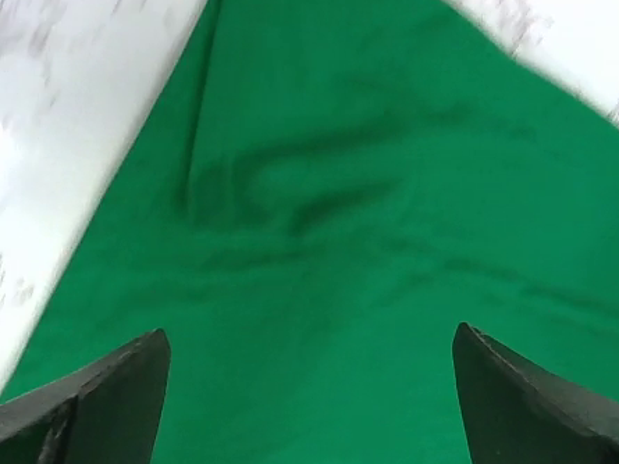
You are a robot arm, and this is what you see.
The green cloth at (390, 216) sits 29.6 cm from the camera.
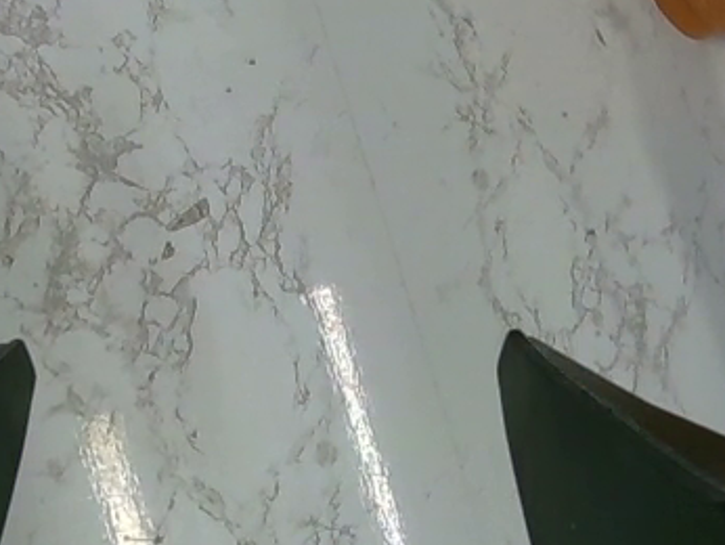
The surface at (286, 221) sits 41.8 cm from the camera.
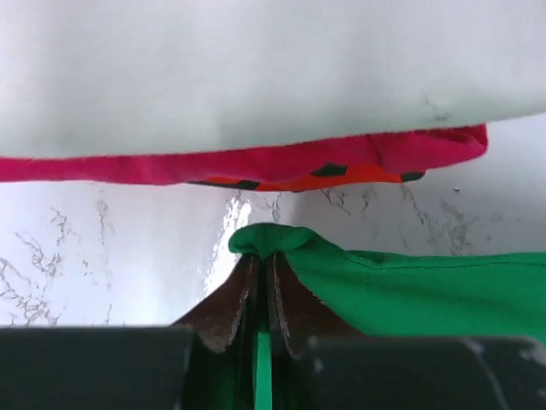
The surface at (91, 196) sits 23.2 cm from the camera.
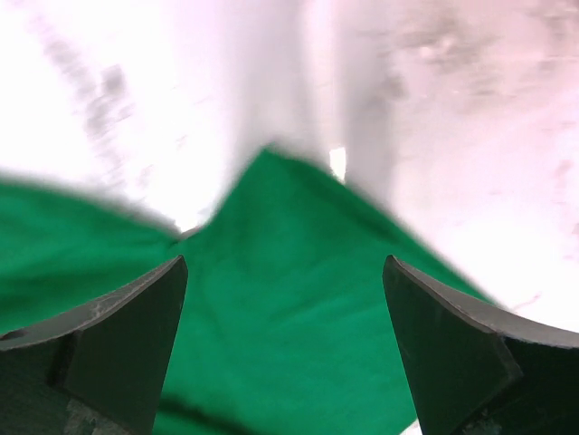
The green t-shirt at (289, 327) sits 19.7 cm from the camera.
